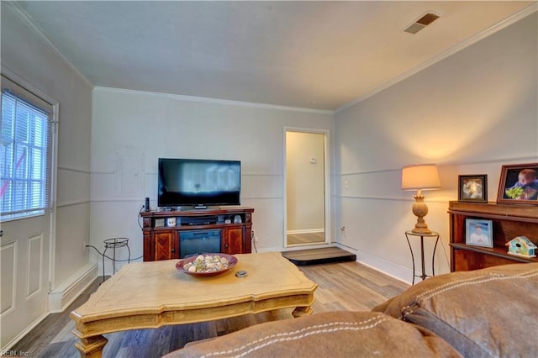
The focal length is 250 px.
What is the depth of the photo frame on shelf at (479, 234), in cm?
214.6
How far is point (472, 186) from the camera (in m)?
2.227
